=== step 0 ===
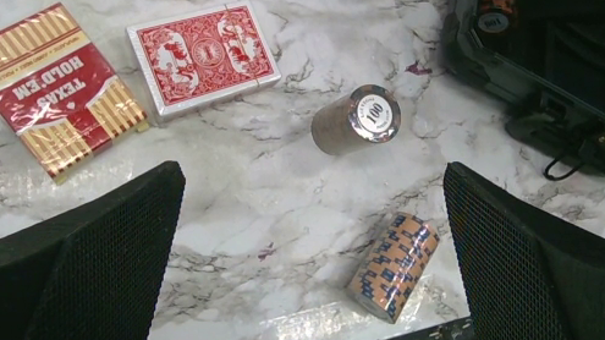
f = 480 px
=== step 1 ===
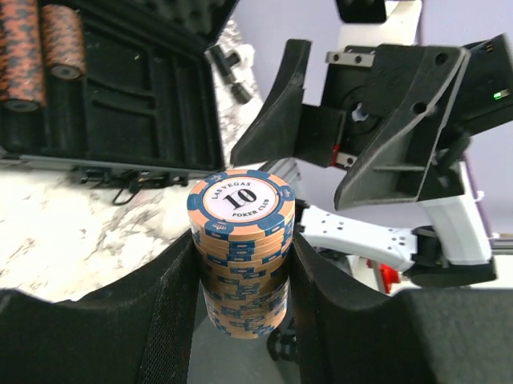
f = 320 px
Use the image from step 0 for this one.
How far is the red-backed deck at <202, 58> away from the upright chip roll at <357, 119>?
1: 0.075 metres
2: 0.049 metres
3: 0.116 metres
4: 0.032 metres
3
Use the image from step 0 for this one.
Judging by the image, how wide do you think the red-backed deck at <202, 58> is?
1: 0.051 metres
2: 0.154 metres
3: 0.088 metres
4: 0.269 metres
3
